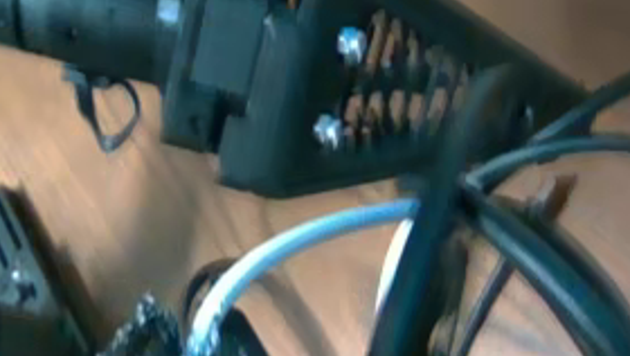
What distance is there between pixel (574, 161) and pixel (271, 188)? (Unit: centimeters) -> ~24.6 centimeters
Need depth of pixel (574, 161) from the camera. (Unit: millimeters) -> ~384 millimeters
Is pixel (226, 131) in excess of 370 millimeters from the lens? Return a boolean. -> false
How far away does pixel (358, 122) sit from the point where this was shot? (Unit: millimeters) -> ~182 millimeters
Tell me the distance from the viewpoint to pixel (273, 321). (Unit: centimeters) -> ~44.5 centimeters
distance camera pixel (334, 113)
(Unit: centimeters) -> ~17.9 centimeters
